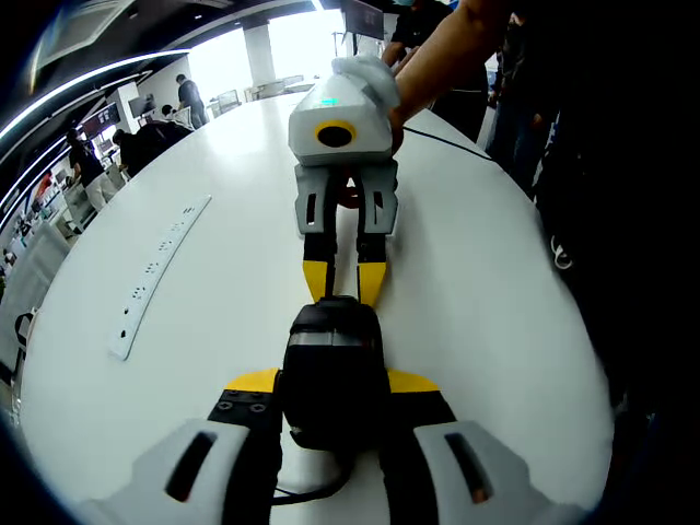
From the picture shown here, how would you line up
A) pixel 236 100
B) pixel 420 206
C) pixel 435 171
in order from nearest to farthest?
pixel 420 206 < pixel 435 171 < pixel 236 100

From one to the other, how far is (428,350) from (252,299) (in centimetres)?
16.3

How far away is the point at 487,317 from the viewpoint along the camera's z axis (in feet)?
0.580

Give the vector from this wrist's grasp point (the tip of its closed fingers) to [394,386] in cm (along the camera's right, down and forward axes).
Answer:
(1.9, -0.6, -2.9)

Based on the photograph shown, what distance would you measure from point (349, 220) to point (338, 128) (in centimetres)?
14.3

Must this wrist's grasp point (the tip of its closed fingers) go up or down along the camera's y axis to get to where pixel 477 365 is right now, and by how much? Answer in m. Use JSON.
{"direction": "down", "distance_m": 0.024}

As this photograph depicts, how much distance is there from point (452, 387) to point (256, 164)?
478 millimetres

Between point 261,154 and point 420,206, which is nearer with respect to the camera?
point 420,206

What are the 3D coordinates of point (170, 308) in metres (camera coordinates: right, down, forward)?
(-0.190, 0.050, 0.199)

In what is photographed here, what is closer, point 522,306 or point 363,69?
point 363,69

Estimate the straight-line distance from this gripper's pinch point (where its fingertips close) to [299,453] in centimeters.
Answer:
8.0

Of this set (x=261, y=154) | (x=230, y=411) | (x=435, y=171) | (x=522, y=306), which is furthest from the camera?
(x=261, y=154)

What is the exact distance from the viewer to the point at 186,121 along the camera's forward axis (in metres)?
2.183

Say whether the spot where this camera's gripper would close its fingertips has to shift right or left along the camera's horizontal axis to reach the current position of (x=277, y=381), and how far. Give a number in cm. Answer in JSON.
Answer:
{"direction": "left", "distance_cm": 3.2}

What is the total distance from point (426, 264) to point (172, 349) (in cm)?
26.9

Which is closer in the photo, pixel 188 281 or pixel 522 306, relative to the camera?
pixel 522 306

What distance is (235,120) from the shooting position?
2.761 ft

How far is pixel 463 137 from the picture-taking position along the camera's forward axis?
51.1 centimetres

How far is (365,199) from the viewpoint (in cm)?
18.2

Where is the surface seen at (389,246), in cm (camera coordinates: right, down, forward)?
(5.1, -1.8, 24.0)

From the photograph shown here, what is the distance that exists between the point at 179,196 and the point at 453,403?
53.4 cm

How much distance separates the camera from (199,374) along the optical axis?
0.507ft

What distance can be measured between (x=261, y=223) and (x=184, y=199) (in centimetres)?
22.7

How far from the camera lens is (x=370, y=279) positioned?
176 mm

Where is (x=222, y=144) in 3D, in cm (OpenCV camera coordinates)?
(-36.7, -36.6, 57.0)

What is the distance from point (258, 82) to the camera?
3.705 m

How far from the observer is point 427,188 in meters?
0.316
